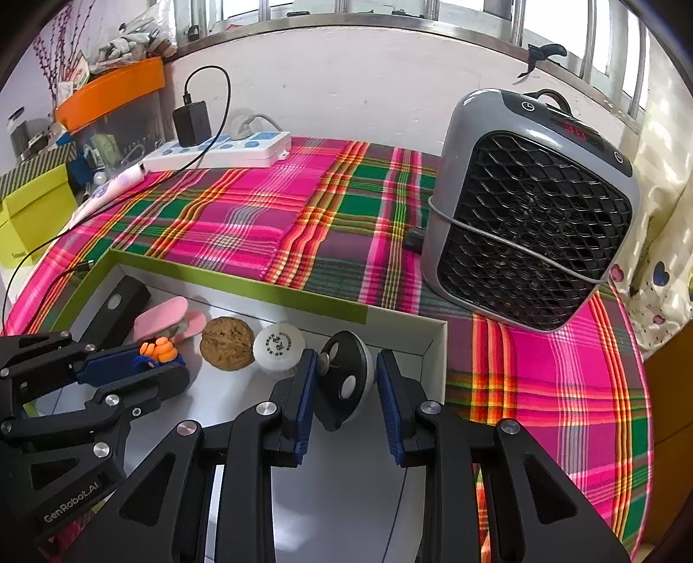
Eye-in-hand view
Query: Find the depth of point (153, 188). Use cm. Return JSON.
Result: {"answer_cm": 27.8}
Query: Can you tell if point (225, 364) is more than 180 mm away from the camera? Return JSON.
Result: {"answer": false}
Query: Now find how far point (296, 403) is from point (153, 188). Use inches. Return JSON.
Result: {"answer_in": 14.3}
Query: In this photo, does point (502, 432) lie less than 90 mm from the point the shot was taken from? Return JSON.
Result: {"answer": true}
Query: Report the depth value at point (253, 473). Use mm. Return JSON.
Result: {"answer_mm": 51}
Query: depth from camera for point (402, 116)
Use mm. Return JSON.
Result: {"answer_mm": 351}
